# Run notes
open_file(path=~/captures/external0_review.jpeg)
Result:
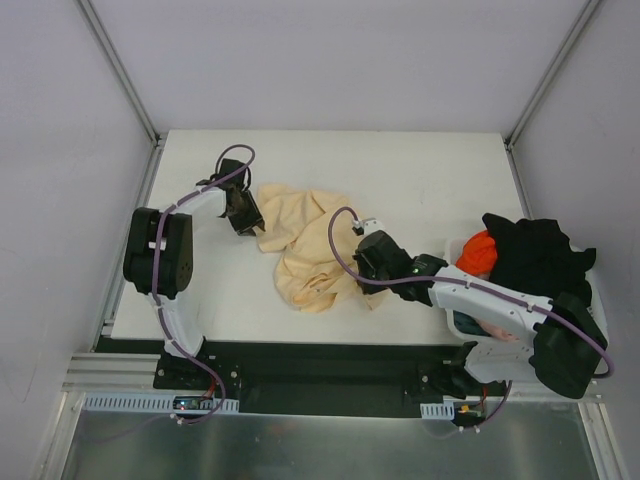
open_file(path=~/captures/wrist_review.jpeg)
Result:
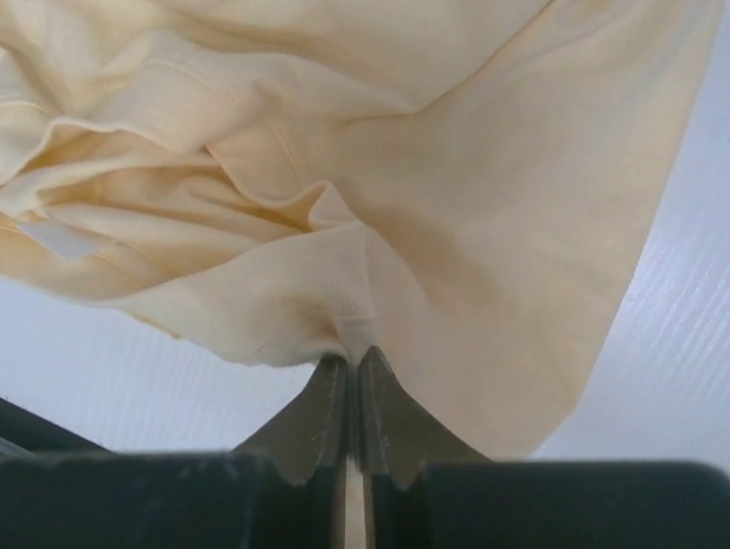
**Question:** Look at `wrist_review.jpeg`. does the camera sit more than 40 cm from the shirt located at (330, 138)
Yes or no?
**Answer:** No

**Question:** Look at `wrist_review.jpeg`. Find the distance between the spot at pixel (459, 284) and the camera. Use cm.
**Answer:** Approximately 19.7 cm

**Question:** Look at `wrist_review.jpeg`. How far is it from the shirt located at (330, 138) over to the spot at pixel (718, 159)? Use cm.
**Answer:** Approximately 13.9 cm

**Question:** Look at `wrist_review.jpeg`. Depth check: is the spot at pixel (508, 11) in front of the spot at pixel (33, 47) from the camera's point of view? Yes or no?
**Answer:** Yes

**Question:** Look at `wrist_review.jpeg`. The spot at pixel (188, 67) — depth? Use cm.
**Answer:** Approximately 18.2 cm

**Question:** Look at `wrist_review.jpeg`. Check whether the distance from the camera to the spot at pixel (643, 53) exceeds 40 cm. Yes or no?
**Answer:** No

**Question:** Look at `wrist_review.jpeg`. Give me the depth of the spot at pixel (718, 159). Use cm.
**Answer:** Approximately 19.2 cm

